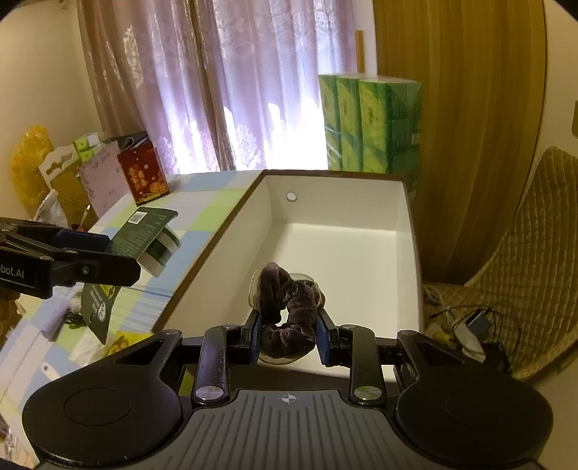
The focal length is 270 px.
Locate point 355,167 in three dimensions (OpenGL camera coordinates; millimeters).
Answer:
(148, 182, -568)

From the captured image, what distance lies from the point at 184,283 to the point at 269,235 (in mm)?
248

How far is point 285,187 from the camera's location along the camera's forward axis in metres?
0.48

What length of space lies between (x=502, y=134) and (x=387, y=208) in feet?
1.54

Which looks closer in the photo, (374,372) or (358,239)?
(374,372)

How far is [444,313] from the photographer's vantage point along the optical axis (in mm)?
631

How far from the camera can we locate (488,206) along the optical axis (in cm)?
65.2

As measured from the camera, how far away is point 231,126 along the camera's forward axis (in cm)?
144.4

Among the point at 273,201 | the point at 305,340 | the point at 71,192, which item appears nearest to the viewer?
the point at 305,340

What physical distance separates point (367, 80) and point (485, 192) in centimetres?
51.2

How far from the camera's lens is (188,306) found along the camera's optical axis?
0.28m

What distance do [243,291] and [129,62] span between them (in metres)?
1.81

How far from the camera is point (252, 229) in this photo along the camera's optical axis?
1.450 ft

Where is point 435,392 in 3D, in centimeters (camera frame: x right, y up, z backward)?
(3.6, -3.5, -5.3)

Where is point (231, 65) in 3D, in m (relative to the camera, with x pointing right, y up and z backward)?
(-0.314, 1.021, -1.225)

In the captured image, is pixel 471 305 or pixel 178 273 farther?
pixel 471 305

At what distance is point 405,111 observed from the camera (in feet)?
1.31

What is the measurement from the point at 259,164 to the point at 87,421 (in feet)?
5.66

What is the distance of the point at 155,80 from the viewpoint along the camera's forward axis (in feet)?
4.25

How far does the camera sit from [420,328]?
0.677ft

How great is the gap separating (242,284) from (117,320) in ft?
0.77

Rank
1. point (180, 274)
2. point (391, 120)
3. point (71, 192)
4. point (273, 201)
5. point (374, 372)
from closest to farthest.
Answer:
point (374, 372) → point (391, 120) → point (180, 274) → point (273, 201) → point (71, 192)

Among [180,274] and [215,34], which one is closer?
[180,274]
